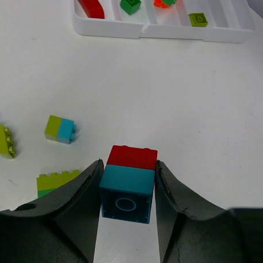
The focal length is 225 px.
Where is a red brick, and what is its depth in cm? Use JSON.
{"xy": [133, 157], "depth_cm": 14.4}
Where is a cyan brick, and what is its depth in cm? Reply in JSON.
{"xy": [127, 194], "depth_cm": 13.1}
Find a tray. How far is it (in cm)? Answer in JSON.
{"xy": [161, 29], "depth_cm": 47.2}
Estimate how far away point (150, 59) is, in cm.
47.4
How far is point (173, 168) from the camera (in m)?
0.415
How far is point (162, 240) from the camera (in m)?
0.095
